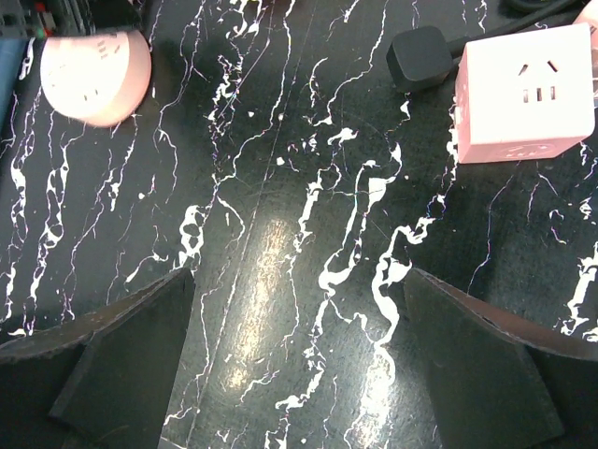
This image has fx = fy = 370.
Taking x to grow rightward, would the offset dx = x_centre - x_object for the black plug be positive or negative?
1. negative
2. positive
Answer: 1
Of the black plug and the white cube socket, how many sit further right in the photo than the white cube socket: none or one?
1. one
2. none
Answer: 2
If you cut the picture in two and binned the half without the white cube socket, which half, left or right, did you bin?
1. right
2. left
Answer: 2
